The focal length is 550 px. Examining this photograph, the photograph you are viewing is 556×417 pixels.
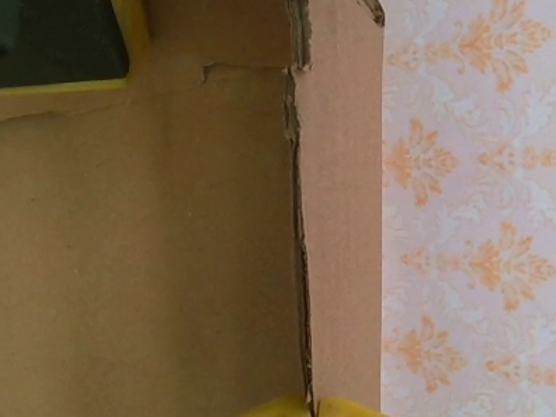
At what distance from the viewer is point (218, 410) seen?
0.498ft

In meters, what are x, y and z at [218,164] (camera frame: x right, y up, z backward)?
(-0.015, 0.011, -0.145)

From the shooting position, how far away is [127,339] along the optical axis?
163 mm

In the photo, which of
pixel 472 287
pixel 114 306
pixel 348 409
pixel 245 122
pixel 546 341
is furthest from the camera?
pixel 472 287

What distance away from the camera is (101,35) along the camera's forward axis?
0.098 meters

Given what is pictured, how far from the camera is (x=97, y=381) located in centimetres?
16.8

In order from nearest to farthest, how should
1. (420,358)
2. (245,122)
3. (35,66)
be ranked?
(35,66) < (245,122) < (420,358)

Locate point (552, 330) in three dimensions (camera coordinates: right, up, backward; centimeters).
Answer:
(17.3, -7.7, -33.2)

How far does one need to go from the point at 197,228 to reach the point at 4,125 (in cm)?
6.6

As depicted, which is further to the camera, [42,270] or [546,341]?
[546,341]

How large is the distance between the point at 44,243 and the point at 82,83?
0.216ft

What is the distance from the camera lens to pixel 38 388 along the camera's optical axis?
17.7 centimetres

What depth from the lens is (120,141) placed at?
154 millimetres

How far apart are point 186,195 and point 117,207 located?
0.074ft

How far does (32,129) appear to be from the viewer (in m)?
0.162

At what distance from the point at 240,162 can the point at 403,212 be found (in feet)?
0.873

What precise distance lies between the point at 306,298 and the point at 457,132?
0.294 m

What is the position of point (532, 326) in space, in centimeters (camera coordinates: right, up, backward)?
(16.4, -7.6, -34.0)

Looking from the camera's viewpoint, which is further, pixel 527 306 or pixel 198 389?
pixel 527 306

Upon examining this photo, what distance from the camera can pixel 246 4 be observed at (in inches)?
4.80

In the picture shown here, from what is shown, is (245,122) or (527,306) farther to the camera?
(527,306)

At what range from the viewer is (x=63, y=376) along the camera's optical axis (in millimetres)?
173

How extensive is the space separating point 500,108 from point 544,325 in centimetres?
14.0
